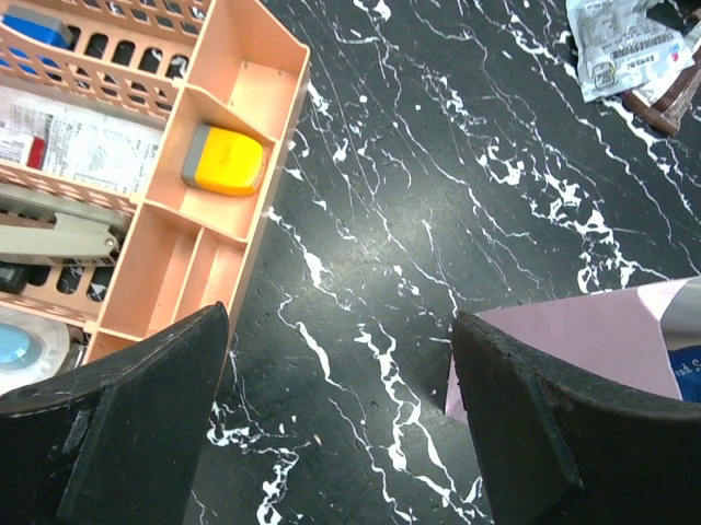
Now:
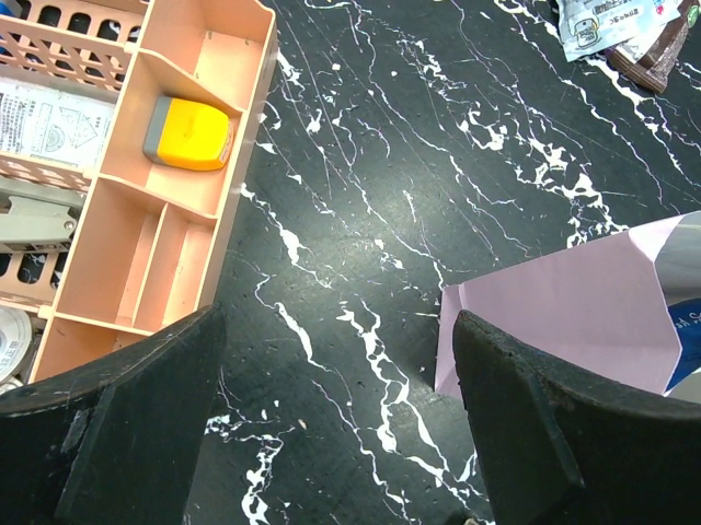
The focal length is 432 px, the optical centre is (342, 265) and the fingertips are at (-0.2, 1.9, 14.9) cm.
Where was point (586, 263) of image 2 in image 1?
[596, 314]
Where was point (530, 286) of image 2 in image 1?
[542, 326]
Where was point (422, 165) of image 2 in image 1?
[441, 196]
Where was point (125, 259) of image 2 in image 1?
[159, 276]
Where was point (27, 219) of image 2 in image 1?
[71, 235]
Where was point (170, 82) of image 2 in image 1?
[210, 113]
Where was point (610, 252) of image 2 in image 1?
[618, 307]
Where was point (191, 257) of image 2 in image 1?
[219, 276]
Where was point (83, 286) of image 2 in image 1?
[123, 302]
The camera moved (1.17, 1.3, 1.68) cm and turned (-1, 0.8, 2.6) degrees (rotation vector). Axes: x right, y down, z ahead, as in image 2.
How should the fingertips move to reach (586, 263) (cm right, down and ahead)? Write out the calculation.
Same point in image 1: (596, 314)
Lens distortion: small
Without the rotation = (596, 314) rotated by (1, -0.8, -2.6) degrees = (589, 295)
Disparity in y = 295 − 263 = 32 px
Pixels from centre = 295 − 265 = 30 px
Depth = (focal length × move down − pixels from centre × move ahead) / disparity = (432 × 1.3 − 30 × 1.68) / 32 = (561.6 − 50.4) / 32 = 511.2 / 32 = 16.0 cm
Right of the camera ≈ 9.2 cm
Down from the camera ≈ -0.1 cm
Offset = (right, down, depth) − fingertips = (9.2, -0.1, 16.0) − (-0.2, 1.9, 14.9) = (9.4, -2.0, 1.1) cm
If I closed now, would that point be between the fingertips? no
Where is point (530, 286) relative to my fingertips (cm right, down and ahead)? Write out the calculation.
Same point in image 1: (542, 326)
Lens distortion: small, but there's too little parallax to triangulate reliably
Depth ≈ 20.6 cm
Right of the camera = (x − centre x) × depth / focal length = (530 − 342) × 20.6 / 432 = 9.0 cm
Down from the camera = (y − centre y) × depth / focal length = (286 − 265) × 20.6 / 432 = 1.0 cm
Offset = (right, down, depth) − fingertips = (9.0, 1.0, 20.6) − (-0.2, 1.9, 14.9) = (9.2, -0.9, 5.7) cm
If I closed now, would that point be between the fingertips? no
